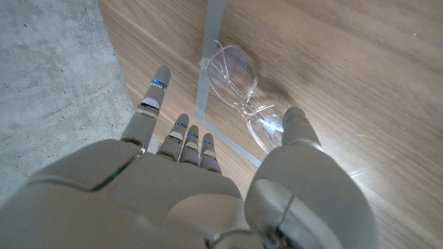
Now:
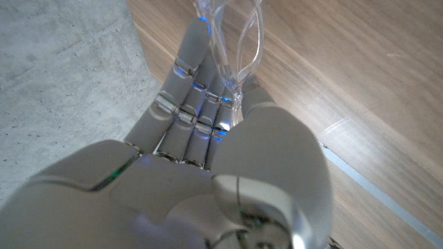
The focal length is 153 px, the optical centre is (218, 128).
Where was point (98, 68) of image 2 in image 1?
[86, 126]
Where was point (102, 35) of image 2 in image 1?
[93, 97]
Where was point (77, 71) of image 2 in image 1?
[63, 132]
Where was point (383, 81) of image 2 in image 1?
[358, 155]
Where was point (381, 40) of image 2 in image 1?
[349, 123]
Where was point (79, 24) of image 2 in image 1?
[71, 90]
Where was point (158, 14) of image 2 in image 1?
[149, 80]
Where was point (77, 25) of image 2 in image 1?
[69, 92]
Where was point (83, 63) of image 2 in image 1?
[70, 123]
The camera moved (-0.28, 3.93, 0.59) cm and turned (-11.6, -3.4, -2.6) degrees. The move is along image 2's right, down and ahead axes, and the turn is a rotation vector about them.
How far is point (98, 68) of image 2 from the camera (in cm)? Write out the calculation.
In image 1: (86, 126)
Lens distortion: small, but non-square pixels can throw off triangulation
Depth by eye ≈ 37.0 cm
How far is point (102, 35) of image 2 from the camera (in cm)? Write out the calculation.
In image 1: (93, 97)
Lens distortion: small, but non-square pixels can throw off triangulation
Depth by eye ≈ 32.9 cm
